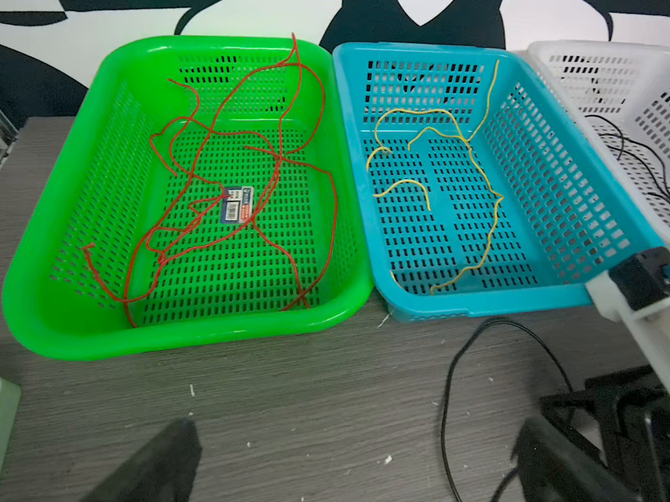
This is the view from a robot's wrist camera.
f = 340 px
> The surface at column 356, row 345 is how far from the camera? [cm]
32.2
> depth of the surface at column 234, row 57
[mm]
431
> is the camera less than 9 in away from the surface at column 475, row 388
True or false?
False.
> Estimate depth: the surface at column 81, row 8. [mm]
406
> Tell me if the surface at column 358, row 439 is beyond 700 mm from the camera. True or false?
False.
